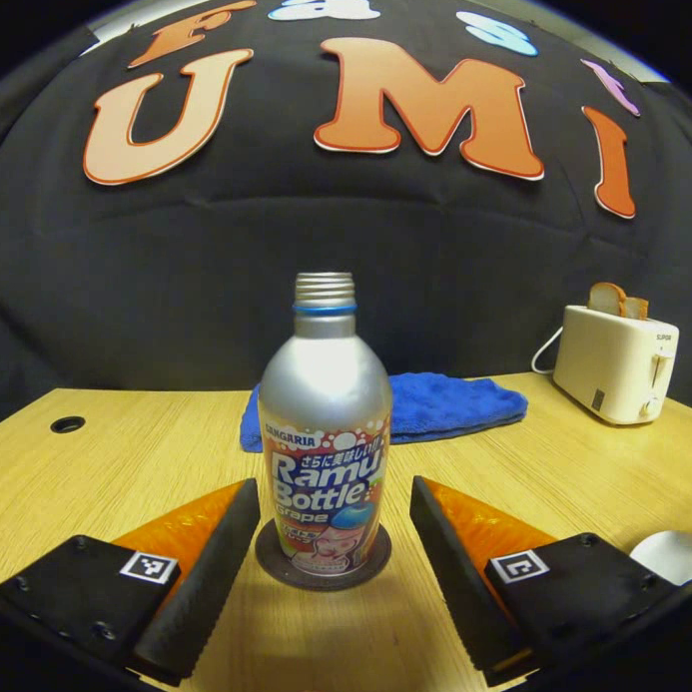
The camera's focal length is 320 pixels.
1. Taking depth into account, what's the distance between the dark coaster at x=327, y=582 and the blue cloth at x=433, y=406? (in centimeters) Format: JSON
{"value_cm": 25.2}
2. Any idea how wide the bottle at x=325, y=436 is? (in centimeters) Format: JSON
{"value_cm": 5.2}
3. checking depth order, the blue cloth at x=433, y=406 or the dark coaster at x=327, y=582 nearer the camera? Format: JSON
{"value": "dark coaster"}
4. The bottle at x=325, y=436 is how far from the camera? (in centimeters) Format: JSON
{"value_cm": 11.2}
